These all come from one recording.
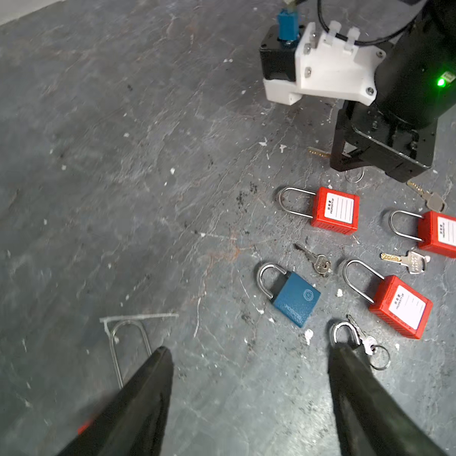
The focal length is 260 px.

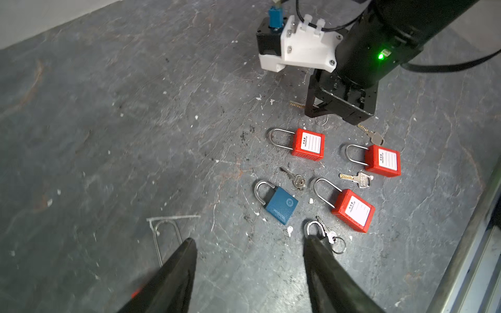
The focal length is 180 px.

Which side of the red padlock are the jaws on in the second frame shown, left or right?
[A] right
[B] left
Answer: B
